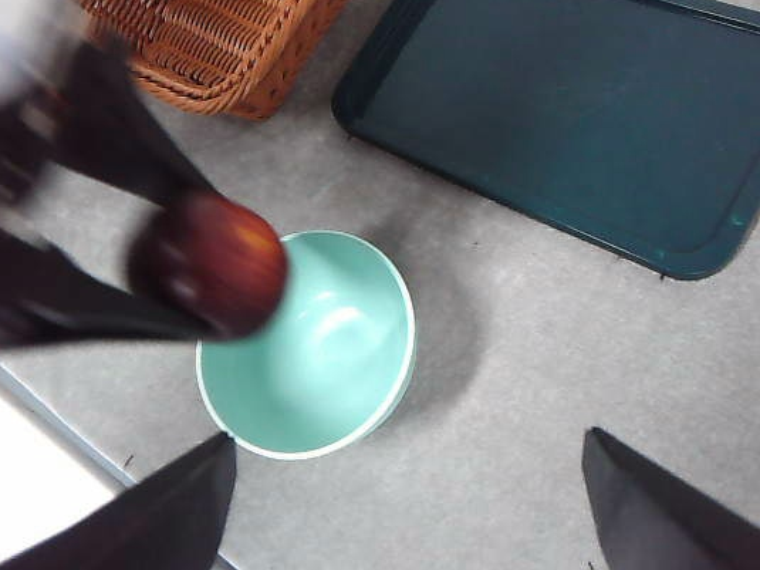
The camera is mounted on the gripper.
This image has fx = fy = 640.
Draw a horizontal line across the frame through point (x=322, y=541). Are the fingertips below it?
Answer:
No.
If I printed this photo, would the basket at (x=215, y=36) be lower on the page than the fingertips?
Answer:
No.
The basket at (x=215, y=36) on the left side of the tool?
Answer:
yes
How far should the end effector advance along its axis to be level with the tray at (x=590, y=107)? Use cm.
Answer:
29.0 centimetres forward.
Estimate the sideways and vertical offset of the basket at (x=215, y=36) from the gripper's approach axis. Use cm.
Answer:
It's 14.3 centimetres left and 7.9 centimetres up in the gripper's frame.
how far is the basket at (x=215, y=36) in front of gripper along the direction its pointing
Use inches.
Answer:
16.1 inches along the approach axis.
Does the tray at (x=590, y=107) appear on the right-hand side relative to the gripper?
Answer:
yes
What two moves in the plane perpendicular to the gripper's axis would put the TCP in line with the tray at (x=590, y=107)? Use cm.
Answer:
The alignment correction needed for the tray at (x=590, y=107) in the gripper frame is 10.7 centimetres right and 3.9 centimetres up.
